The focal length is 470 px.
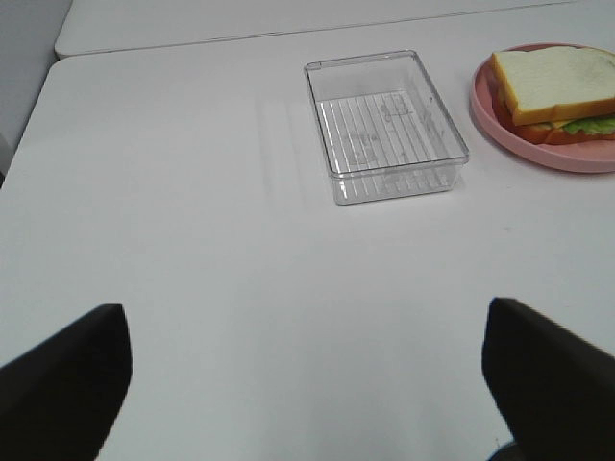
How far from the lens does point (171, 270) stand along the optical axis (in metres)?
0.430

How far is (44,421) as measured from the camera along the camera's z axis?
84 millimetres

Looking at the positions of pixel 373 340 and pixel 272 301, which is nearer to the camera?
pixel 373 340

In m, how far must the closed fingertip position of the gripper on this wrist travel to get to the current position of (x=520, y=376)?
0.050

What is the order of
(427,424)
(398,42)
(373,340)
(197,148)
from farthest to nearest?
(398,42), (197,148), (373,340), (427,424)

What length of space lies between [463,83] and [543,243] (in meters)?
0.251

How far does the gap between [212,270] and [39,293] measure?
0.150 metres

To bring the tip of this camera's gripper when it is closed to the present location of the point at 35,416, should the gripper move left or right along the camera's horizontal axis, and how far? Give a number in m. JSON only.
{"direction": "left", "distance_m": 0.046}

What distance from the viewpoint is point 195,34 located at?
69.9 centimetres

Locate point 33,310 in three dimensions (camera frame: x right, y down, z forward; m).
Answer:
(-0.232, 0.086, 0.408)

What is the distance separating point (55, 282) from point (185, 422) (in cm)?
18.3

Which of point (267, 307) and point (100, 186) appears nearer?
point (267, 307)

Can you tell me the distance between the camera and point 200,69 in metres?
0.639

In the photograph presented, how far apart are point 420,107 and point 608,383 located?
50.3 centimetres

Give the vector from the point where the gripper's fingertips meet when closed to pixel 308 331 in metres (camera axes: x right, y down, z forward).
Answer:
(0.003, 0.068, 0.264)

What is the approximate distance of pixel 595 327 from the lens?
379 mm

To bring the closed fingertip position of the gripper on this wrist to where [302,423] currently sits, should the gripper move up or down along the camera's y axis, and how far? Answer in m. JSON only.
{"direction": "down", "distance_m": 0.120}

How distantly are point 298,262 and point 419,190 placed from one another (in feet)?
0.470

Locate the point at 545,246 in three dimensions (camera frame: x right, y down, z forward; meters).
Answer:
(0.216, 0.033, 0.432)

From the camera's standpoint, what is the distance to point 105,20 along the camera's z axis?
0.735 meters

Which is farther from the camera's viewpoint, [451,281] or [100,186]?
[100,186]

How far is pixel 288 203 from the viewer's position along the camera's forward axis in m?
0.478

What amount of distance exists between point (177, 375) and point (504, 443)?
0.240 m

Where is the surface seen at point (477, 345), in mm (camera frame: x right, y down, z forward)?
(134, 106, 373)

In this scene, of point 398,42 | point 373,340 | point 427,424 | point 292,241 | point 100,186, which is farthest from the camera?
point 398,42

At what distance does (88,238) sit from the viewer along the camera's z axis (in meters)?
0.458

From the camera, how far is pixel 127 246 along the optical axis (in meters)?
0.450
